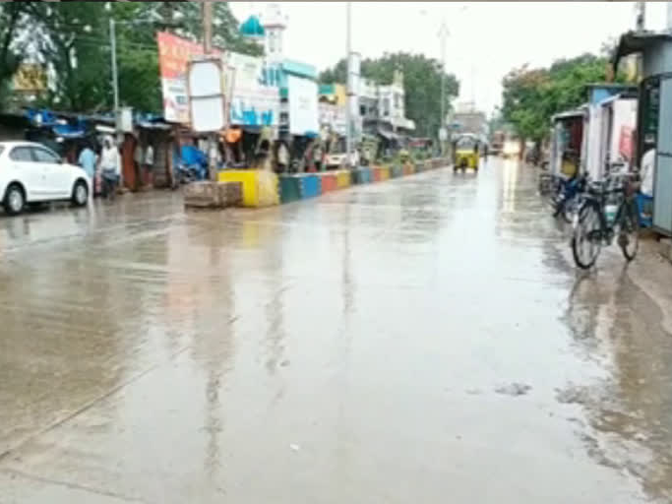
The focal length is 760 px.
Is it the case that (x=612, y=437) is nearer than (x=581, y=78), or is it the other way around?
(x=612, y=437)

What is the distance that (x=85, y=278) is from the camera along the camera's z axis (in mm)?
8565

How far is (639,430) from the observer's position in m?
4.18

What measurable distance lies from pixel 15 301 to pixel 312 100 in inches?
1016

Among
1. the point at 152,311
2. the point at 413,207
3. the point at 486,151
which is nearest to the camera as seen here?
the point at 152,311

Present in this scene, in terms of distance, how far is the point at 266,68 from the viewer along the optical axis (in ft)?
93.5

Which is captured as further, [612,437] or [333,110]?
[333,110]

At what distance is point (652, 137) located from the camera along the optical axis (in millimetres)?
12672

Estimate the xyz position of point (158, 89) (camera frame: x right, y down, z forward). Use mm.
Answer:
(-7466, -6865, 31771)

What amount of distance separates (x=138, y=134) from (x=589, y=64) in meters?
21.8

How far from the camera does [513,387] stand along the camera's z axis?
15.9 ft

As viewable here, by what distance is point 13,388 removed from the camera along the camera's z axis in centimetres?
476

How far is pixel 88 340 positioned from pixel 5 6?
68.4 feet

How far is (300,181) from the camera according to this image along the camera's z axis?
2103 cm

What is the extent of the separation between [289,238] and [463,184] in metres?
18.3

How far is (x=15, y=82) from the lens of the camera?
28.2 m

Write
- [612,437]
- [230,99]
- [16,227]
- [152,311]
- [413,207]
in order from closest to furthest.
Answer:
1. [612,437]
2. [152,311]
3. [16,227]
4. [413,207]
5. [230,99]

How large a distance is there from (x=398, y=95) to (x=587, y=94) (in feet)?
168

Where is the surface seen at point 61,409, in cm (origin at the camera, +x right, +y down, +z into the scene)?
(-160, 92, 439)

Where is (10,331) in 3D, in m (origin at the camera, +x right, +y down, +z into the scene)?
(-2.67, 0.65, 6.17)

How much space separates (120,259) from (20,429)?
6.04m

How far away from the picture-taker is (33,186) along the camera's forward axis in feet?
55.6

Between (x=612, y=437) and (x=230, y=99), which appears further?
(x=230, y=99)
